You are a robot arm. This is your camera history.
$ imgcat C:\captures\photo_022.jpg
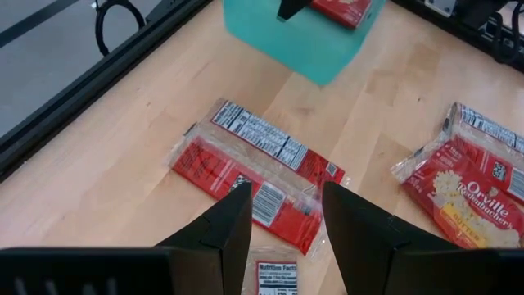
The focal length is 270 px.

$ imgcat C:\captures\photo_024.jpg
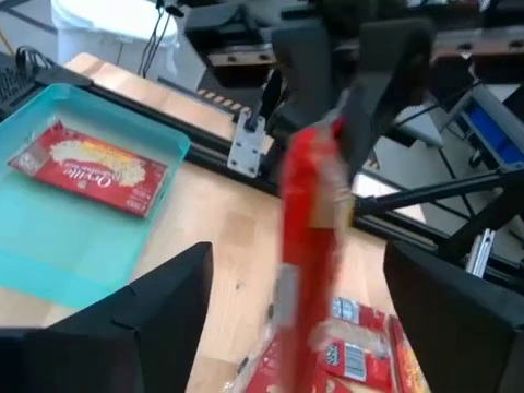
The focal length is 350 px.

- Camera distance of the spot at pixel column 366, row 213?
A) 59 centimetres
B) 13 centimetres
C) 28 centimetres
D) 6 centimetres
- A
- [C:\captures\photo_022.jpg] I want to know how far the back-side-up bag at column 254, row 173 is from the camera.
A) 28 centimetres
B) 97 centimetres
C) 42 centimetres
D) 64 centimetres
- A
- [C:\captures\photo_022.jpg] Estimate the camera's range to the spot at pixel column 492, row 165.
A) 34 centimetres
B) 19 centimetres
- A
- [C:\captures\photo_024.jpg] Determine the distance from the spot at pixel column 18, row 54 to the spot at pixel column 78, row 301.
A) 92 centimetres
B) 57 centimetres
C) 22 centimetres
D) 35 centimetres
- A
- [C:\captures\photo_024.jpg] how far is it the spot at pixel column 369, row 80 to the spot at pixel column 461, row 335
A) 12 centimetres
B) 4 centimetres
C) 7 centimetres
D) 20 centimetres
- A
